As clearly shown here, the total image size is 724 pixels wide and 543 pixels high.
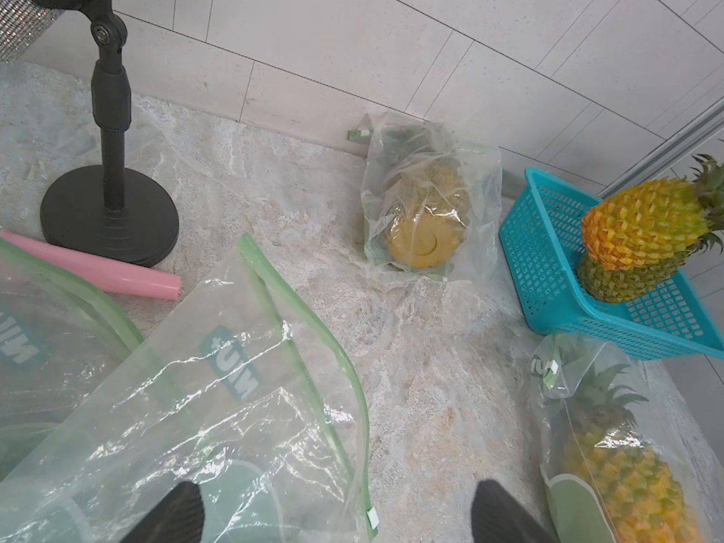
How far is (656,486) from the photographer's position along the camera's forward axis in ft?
1.193

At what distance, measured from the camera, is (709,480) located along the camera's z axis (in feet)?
1.943

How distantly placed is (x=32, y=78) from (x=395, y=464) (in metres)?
0.519

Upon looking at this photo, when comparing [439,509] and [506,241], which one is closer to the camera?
[439,509]

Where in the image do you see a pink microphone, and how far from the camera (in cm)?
(89, 268), 28.8 cm

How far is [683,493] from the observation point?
1.231ft

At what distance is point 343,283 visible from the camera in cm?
44.2

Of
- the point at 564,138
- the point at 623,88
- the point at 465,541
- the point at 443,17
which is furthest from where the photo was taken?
the point at 564,138

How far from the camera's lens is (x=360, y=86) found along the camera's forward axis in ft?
1.759

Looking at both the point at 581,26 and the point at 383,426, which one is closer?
the point at 383,426

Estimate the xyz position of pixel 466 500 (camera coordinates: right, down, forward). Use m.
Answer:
(0.102, 0.213, 0.378)

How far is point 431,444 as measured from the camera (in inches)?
15.34

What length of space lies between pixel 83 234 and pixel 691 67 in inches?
33.85

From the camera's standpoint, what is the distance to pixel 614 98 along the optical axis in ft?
2.140

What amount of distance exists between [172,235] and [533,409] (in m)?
0.442

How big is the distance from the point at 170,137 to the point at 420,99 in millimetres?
355

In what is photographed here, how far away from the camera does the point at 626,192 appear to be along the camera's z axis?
1.879 feet

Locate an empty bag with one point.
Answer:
(224, 437)

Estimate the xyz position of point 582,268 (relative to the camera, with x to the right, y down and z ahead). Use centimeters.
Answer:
(39.0, -0.3, 70.0)
